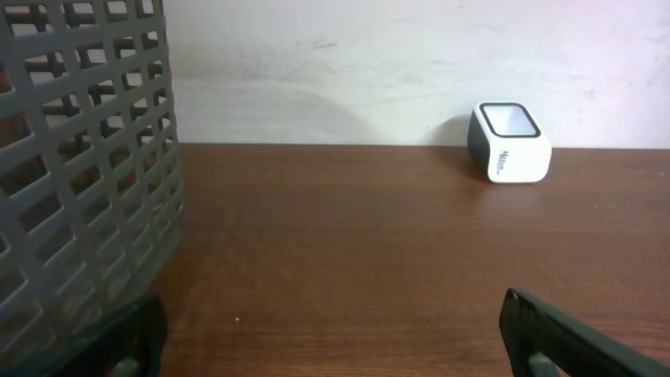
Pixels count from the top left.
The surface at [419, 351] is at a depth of 11 in.
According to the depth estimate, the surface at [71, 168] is 8 in from the camera.
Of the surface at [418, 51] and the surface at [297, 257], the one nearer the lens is the surface at [297, 257].
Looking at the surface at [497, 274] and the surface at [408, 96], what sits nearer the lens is the surface at [497, 274].
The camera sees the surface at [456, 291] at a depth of 13 in.
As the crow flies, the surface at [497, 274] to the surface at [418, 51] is 15 in.
